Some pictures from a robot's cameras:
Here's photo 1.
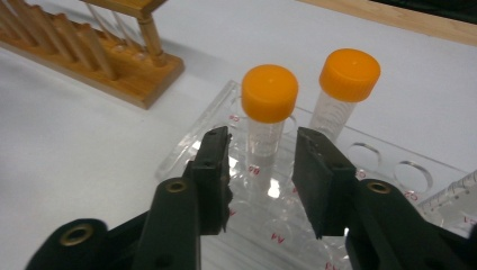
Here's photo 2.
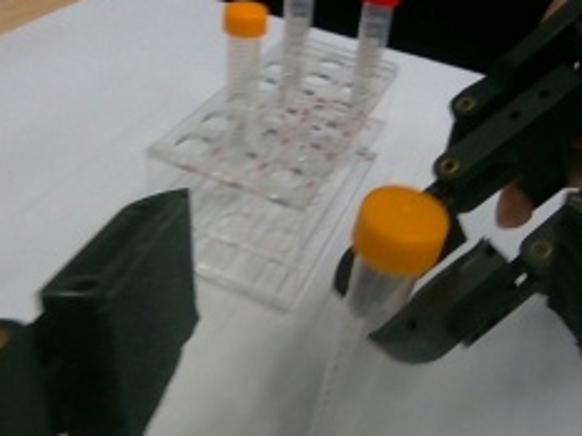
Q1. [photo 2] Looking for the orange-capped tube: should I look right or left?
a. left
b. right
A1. b

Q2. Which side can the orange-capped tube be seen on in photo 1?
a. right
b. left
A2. a

